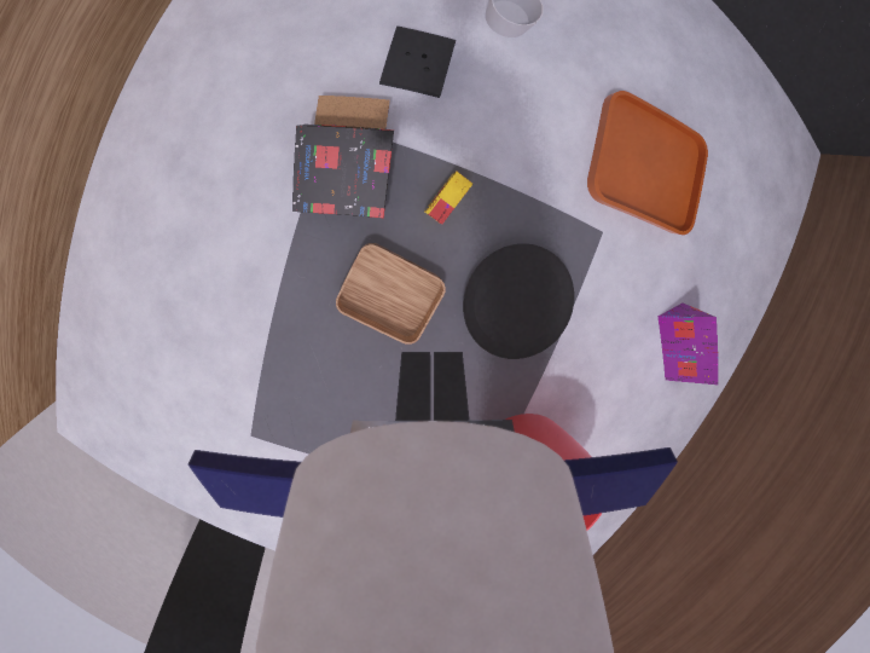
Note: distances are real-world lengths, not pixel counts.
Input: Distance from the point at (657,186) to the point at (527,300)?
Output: 9.5 in
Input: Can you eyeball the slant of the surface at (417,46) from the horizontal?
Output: 0 degrees
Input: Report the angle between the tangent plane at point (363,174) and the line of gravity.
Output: 76 degrees
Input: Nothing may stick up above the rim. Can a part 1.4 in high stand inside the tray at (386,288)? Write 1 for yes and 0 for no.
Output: 0
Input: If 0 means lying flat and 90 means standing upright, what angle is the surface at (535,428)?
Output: 83 degrees
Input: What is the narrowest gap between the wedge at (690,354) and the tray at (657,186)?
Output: 4.1 in
